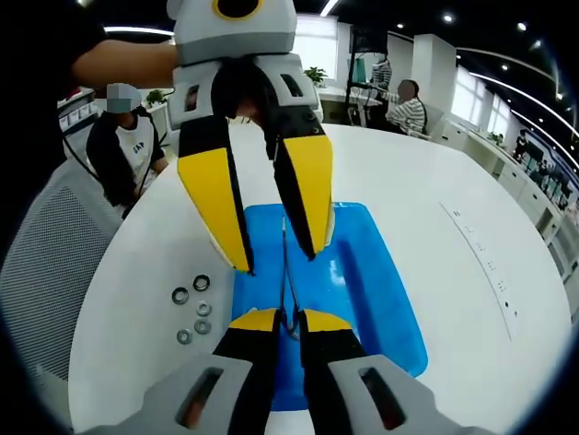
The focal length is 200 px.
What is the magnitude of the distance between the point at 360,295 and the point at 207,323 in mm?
145

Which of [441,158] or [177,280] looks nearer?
[177,280]

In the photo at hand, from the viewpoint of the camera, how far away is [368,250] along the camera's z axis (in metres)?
0.171

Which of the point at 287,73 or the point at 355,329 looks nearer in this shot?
the point at 287,73

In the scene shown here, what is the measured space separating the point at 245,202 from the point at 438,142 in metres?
4.147

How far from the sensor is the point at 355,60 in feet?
4.081

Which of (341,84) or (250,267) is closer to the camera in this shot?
(250,267)

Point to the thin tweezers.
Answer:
(283, 270)

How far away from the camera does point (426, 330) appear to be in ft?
0.438

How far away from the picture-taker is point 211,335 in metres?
0.137

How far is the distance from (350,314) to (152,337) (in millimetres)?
190

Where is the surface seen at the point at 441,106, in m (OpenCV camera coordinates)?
(3.227, -2.414, 2.686)

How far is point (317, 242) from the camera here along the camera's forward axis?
0.253 ft

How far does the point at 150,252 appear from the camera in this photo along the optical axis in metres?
0.200

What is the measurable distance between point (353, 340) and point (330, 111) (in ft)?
9.691

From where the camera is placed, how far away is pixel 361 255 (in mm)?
183

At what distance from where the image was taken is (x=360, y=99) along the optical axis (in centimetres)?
164.0

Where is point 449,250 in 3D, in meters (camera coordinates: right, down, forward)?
(0.233, 0.046, 0.209)
